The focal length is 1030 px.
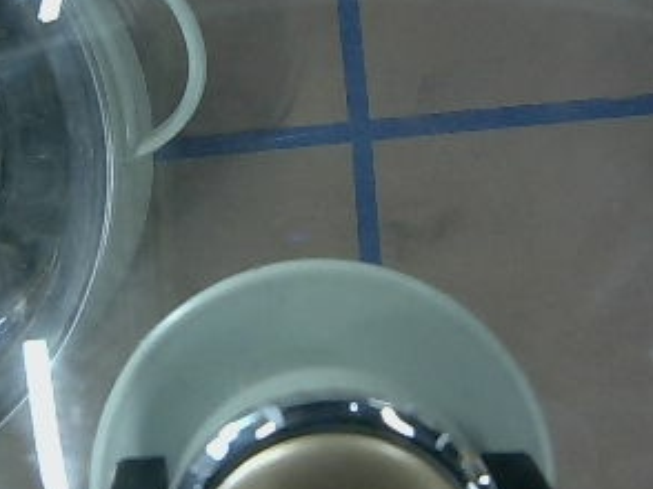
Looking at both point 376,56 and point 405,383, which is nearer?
point 405,383

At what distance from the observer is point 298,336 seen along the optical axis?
6.65 inches

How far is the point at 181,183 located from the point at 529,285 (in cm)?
17.2

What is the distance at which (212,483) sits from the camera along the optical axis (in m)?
0.142

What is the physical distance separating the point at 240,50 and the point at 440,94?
3.77 inches

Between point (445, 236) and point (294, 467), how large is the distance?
0.358 metres

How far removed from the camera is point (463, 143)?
485mm

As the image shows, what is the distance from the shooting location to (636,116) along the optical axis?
1.607ft

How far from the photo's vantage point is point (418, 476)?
0.463 feet

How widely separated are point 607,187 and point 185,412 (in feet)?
1.202

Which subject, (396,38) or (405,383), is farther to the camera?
(396,38)

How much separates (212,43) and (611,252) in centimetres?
21.3

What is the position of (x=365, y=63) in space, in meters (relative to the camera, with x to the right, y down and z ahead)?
(0.018, -0.084, 0.476)

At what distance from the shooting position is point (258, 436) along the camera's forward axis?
14.3 centimetres

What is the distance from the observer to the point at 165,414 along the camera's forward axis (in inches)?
6.54

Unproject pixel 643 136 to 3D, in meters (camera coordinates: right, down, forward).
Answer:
(0.148, -0.051, 0.491)

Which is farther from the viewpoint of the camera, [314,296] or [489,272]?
[489,272]

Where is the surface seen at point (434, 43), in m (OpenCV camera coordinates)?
(0.050, -0.094, 0.477)

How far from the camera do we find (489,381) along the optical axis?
0.555ft

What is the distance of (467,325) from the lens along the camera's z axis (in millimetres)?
171

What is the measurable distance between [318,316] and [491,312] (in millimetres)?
341
